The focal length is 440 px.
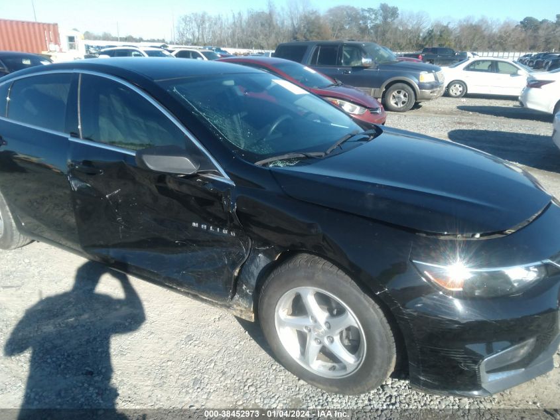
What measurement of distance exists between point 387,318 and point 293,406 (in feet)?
2.40

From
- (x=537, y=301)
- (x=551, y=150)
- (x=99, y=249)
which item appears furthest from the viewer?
(x=551, y=150)

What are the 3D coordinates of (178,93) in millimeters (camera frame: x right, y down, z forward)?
(-639, -729, 2765)

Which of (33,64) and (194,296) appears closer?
(194,296)

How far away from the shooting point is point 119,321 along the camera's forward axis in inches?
120

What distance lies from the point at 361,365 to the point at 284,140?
1430 millimetres

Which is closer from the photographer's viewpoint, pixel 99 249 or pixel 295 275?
pixel 295 275

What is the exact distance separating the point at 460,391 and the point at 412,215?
0.85m

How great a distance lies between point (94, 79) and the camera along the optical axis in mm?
3024

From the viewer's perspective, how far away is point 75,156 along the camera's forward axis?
2991 mm

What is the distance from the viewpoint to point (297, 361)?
2.49 metres

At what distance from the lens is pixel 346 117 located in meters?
3.63

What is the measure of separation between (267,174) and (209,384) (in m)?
1.24

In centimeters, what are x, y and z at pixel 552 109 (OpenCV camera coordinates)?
(606, -224, 980)

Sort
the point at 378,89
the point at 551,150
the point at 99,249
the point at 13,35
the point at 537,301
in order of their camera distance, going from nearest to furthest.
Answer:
the point at 537,301
the point at 99,249
the point at 551,150
the point at 378,89
the point at 13,35

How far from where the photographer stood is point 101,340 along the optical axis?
2.85 meters

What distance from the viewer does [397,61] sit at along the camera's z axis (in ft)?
41.8

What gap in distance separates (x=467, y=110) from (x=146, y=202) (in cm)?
1197

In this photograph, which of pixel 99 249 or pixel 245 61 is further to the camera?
pixel 245 61

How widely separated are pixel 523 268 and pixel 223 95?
2.08 meters

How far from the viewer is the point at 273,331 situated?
250 cm

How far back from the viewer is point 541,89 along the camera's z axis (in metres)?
9.82

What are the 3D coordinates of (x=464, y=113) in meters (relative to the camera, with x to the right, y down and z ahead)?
(5.08, -2.66, 12.11)
